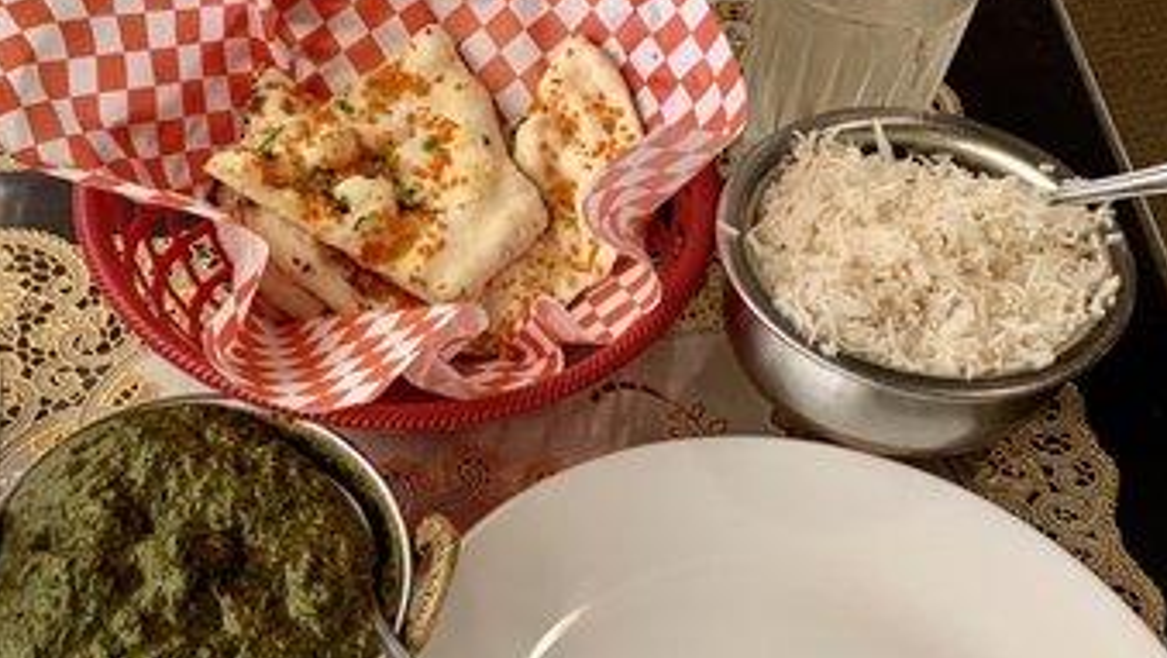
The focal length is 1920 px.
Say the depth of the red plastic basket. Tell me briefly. Around 720 mm.
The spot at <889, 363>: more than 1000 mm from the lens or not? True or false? false
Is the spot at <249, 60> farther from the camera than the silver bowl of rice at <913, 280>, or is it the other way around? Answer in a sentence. The spot at <249, 60> is further.
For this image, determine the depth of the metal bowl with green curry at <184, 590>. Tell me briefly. Looks like 574 mm.
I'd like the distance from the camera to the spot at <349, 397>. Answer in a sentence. It's 633 mm away.
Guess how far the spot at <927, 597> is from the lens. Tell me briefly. Approximately 632 mm.
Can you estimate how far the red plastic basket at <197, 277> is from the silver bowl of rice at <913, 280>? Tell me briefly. Just about 262 mm.
